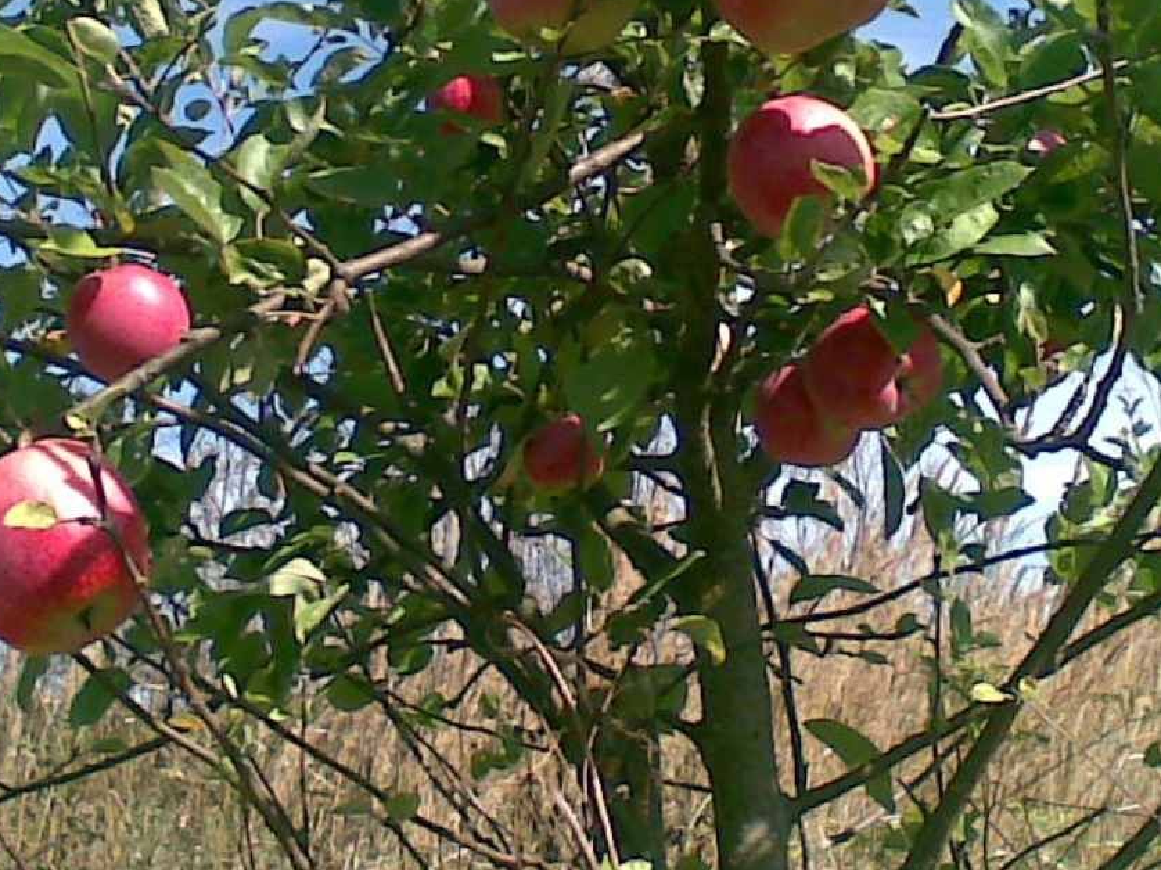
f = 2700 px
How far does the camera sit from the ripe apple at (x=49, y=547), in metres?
about 0.995 metres
